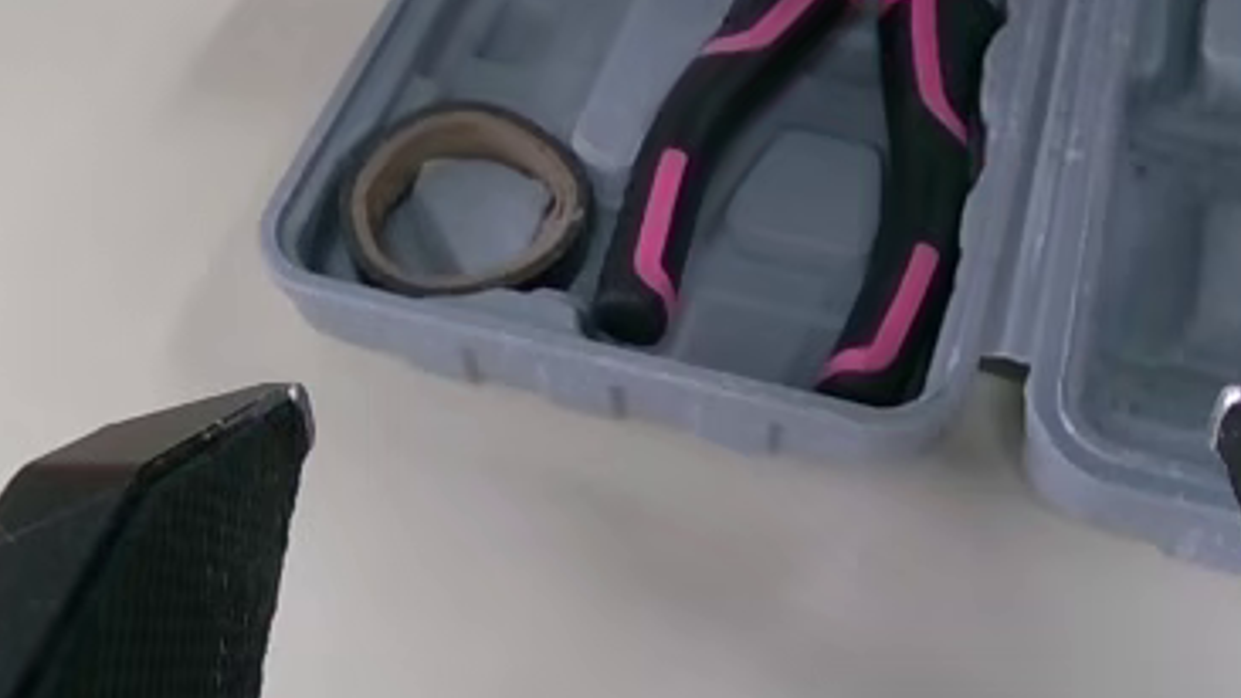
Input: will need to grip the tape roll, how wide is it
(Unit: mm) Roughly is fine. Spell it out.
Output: Forty-three millimetres.
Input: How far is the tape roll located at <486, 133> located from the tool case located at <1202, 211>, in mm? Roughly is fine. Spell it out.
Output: One hundred twenty-eight millimetres.
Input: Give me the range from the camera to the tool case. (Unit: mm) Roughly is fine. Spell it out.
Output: Two hundred thirty-five millimetres.
